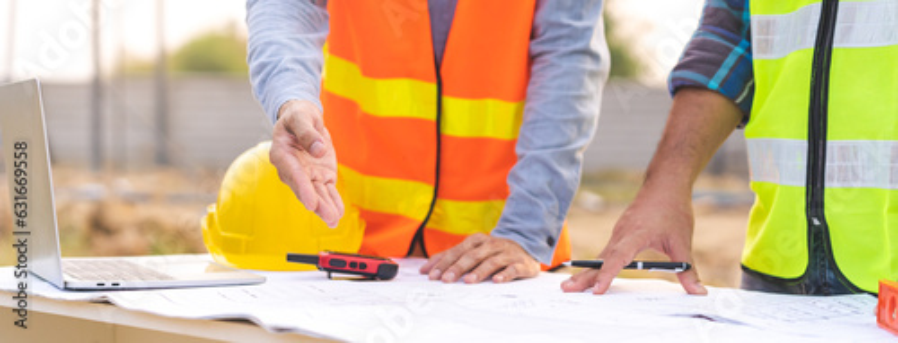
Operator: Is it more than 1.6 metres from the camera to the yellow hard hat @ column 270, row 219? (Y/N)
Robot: Y
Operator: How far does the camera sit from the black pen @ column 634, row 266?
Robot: It's about 1.79 metres away.
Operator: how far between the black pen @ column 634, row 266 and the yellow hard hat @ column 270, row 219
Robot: 0.54 metres
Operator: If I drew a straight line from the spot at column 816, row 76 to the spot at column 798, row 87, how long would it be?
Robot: My estimate is 0.03 metres.
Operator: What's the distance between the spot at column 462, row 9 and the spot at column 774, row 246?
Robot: Roughly 0.58 metres.
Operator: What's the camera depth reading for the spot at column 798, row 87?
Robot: Approximately 1.83 metres.
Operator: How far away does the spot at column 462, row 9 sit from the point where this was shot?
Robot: Estimated at 2.05 metres.
